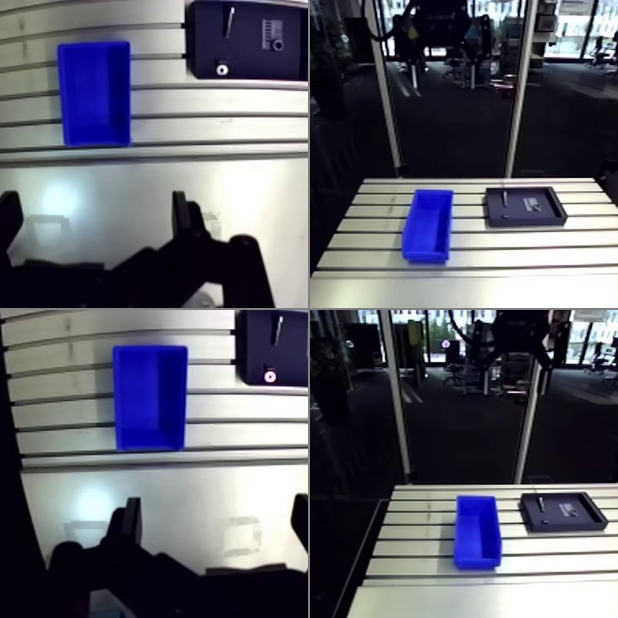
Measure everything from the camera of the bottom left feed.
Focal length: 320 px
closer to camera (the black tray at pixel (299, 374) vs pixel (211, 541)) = The black tray at pixel (299, 374).
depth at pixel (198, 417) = 20.6 inches.
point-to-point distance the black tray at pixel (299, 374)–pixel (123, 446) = 12.6 inches.
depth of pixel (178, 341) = 18.6 inches.
